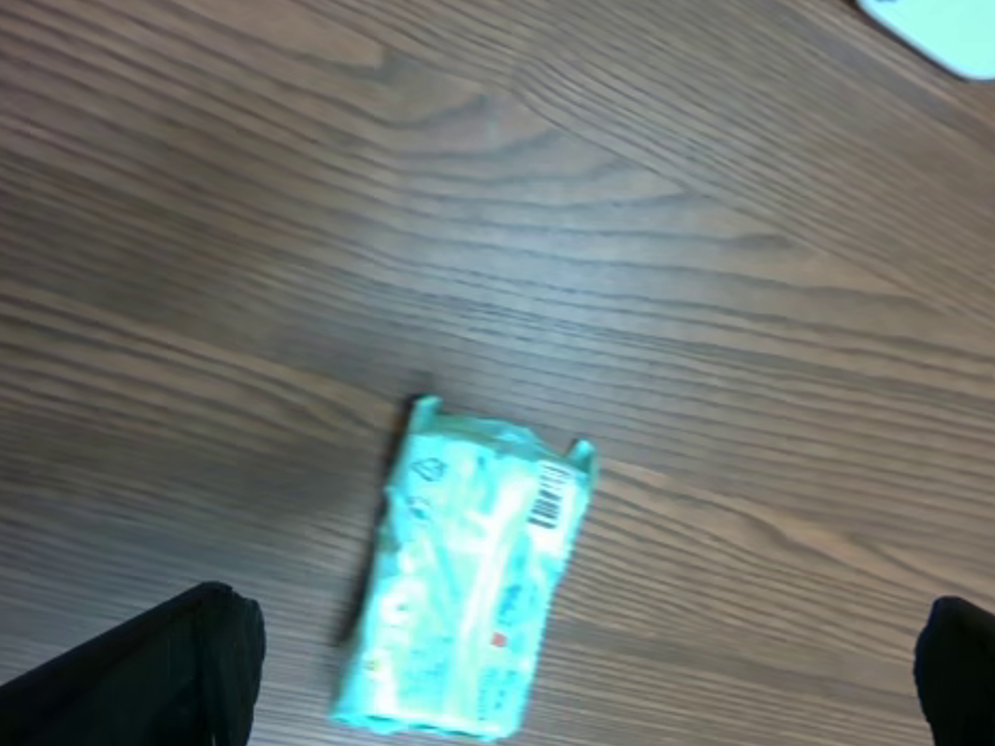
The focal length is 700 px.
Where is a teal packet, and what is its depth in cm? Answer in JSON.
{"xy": [486, 495], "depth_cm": 26.4}
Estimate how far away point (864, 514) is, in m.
0.348
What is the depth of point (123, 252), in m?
0.239
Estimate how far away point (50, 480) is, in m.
0.240
